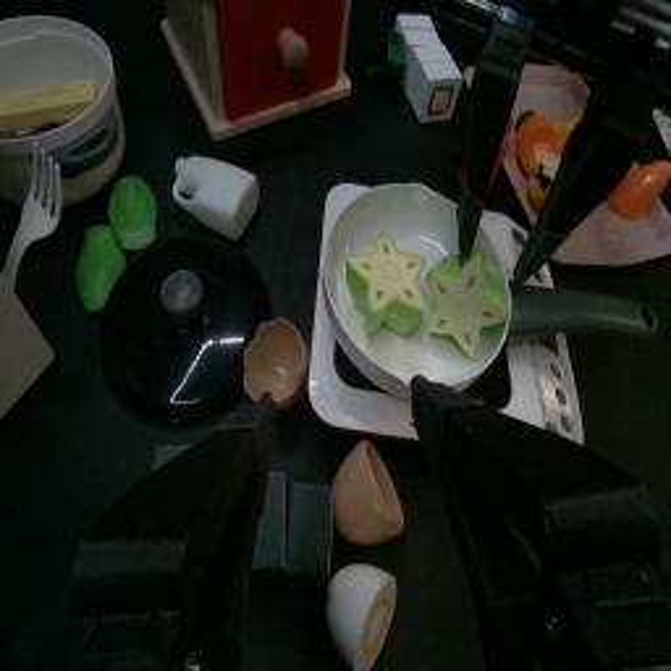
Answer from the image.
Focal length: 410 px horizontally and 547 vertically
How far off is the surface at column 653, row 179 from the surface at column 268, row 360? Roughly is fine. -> 361 millimeters
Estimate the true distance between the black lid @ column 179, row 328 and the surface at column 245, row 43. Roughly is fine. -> 181 millimeters
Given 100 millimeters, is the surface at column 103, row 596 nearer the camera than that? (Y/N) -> Y
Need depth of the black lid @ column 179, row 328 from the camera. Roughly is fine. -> 267 millimeters
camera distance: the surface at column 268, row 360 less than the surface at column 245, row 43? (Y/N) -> Y
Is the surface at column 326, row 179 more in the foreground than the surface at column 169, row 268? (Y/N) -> N
